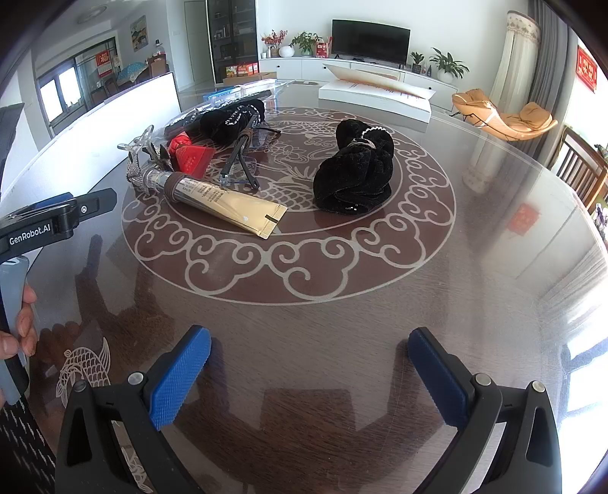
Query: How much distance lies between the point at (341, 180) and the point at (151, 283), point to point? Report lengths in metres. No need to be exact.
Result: 0.14 m
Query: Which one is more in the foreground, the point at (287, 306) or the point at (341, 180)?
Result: the point at (287, 306)
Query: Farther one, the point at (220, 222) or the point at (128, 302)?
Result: the point at (220, 222)
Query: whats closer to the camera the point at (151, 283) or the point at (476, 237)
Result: the point at (151, 283)
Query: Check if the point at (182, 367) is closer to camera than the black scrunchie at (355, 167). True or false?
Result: true
